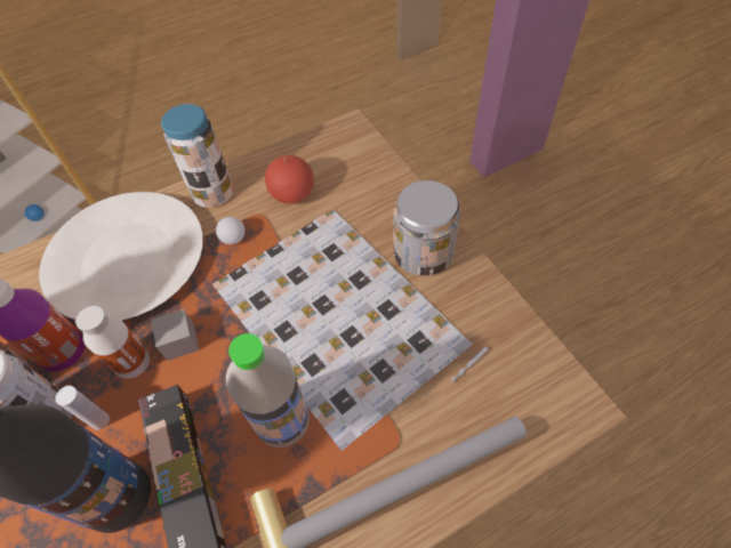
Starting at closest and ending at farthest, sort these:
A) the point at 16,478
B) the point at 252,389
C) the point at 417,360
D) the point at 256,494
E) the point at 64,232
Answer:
the point at 16,478 → the point at 252,389 → the point at 256,494 → the point at 417,360 → the point at 64,232

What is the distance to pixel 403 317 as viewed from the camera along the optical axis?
0.718 meters

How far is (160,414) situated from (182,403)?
0.026 m

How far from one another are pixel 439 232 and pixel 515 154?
1.521 metres

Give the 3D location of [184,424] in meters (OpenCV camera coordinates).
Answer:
(-0.203, 0.169, 0.612)

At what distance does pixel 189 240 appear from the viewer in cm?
78.7

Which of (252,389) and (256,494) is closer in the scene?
(252,389)

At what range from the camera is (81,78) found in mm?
2522

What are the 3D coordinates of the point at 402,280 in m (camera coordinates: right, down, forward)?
(0.051, 0.009, 0.751)

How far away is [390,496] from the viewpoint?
574 millimetres

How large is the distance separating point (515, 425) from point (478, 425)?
4.8 centimetres

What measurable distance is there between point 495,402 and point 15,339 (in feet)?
1.840

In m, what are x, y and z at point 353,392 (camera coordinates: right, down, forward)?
(-0.015, 0.144, 0.664)

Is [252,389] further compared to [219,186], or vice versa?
[219,186]

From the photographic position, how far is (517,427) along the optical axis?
0.606 metres

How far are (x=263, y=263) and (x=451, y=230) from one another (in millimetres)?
273

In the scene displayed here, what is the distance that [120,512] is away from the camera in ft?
1.825

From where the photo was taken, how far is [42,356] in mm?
661

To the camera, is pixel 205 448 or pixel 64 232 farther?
pixel 64 232

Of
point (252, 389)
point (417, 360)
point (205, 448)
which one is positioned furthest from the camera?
point (417, 360)

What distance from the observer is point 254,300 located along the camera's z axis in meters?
0.742

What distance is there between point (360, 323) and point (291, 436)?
0.174 metres

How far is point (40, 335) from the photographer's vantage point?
0.634m
